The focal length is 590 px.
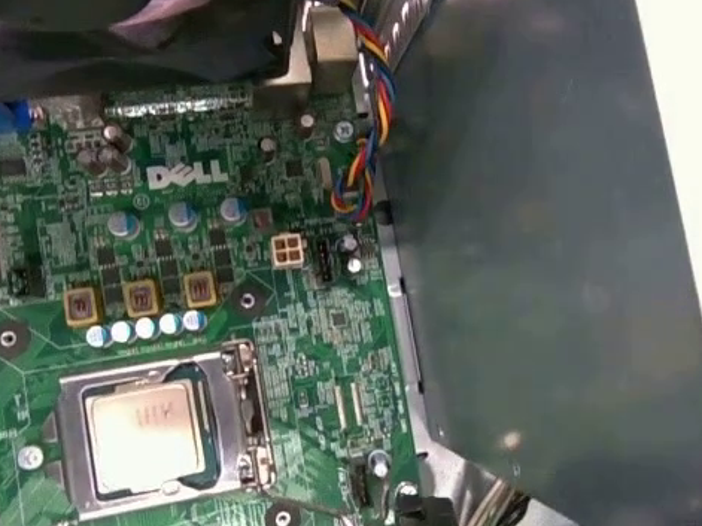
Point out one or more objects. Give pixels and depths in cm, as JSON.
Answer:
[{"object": "green motherboard", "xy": [2, 346], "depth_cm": 19.2}, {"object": "cpu", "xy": [143, 426], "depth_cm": 19.0}]

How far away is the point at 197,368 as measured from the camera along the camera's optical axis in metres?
0.197

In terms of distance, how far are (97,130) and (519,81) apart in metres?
0.148

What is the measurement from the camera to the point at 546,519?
0.225m

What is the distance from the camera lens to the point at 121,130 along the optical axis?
19.6cm

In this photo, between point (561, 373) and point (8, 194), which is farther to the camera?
point (8, 194)

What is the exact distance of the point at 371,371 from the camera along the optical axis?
0.693 ft

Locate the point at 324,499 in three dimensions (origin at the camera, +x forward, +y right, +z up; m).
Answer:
(0.203, -0.009, -0.082)

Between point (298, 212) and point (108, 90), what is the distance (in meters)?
0.075

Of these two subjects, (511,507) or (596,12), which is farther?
(511,507)

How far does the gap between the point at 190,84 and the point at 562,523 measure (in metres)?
0.208

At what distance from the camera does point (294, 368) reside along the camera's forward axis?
0.678ft

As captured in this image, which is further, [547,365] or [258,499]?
[258,499]

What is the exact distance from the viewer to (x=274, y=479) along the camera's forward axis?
0.198 meters

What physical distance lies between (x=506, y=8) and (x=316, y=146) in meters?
0.109

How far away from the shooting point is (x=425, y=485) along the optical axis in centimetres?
21.9

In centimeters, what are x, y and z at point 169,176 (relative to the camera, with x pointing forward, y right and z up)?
(20.7, -6.2, 3.0)

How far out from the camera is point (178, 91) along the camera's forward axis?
0.211 meters
